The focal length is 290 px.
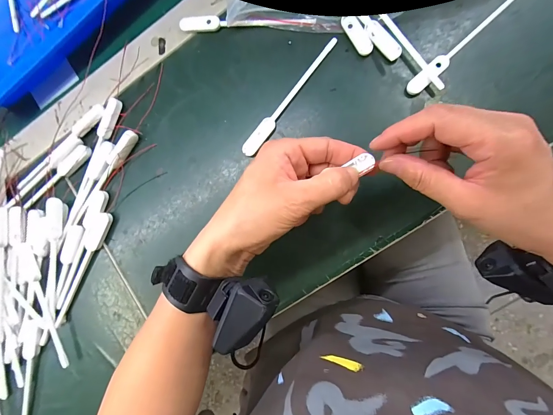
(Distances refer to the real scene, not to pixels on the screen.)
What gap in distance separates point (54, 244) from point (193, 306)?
209 mm

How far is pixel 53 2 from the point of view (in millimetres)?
333

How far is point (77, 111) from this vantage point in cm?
33.3

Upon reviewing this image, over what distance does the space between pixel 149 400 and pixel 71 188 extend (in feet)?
0.80

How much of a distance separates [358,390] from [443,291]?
26.4cm

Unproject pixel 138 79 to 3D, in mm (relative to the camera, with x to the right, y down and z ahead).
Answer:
(-156, -144, 325)

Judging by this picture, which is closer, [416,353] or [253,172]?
[253,172]

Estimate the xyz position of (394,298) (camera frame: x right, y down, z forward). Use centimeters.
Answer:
(17.7, 13.6, 43.0)

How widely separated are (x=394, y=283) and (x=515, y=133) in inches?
12.38

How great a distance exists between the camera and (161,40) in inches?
12.63

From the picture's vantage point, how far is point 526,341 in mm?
903

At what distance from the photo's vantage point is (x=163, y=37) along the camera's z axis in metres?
0.32

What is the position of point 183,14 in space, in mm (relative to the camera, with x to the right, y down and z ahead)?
(-104, -215, 321)

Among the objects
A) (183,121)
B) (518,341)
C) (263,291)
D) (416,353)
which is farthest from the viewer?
(518,341)

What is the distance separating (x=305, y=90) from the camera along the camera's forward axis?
296 millimetres

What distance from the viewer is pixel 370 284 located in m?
0.45

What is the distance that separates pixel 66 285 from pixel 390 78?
41.4 cm

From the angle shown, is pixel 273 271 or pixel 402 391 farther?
pixel 273 271

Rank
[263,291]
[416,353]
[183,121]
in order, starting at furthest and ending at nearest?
[183,121], [416,353], [263,291]

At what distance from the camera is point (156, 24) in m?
0.32

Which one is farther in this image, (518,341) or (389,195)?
(518,341)

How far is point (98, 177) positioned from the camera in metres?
0.32

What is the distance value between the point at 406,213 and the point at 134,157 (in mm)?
298
